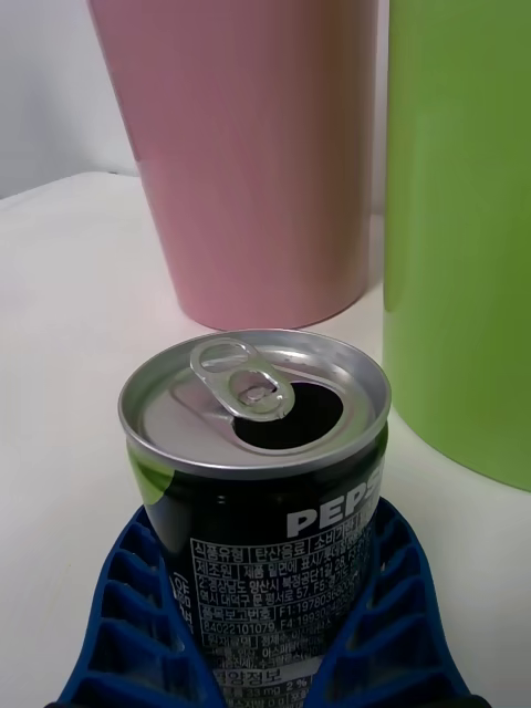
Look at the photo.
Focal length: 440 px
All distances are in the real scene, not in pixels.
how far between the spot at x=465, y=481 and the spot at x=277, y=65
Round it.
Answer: 20 cm
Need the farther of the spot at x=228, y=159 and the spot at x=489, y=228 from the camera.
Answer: The spot at x=228, y=159
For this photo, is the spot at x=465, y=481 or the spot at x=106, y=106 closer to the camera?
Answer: The spot at x=465, y=481
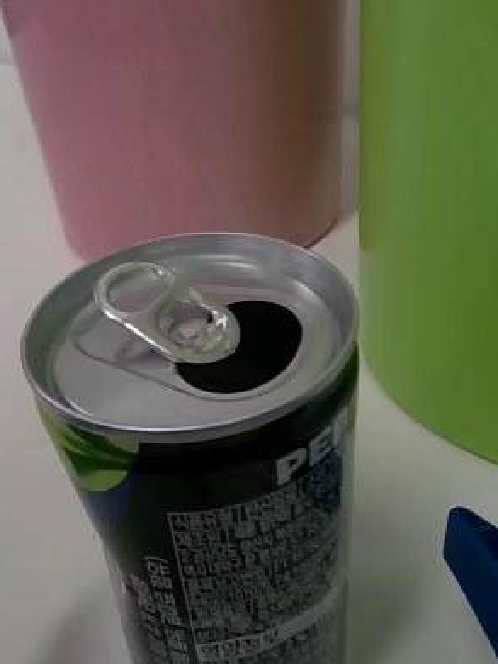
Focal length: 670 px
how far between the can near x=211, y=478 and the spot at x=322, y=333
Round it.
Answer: 3 cm
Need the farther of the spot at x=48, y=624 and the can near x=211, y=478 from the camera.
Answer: The spot at x=48, y=624
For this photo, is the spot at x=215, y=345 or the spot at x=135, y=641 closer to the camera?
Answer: The spot at x=215, y=345
